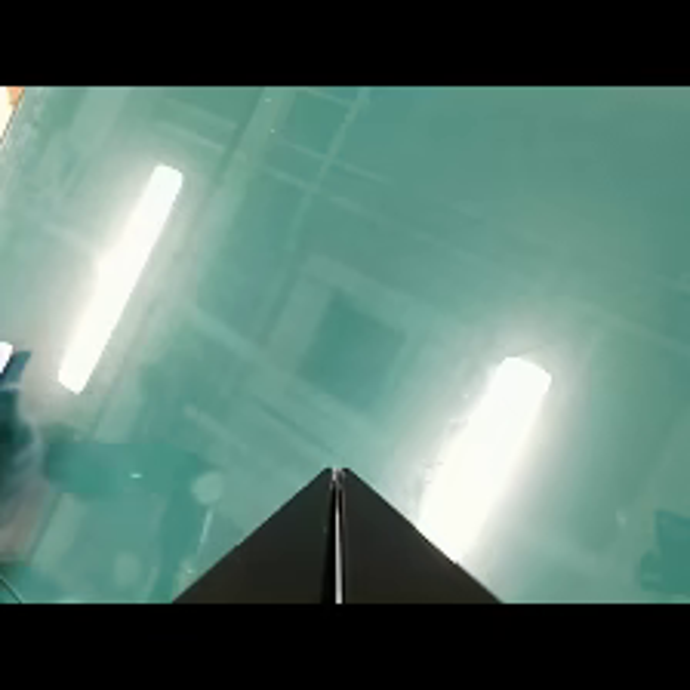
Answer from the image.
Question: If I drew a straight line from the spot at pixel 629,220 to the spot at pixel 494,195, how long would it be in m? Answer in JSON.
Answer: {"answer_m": 0.085}

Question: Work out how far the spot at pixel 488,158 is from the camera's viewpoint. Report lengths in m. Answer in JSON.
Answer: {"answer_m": 0.466}

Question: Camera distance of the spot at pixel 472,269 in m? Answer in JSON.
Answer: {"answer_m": 0.461}

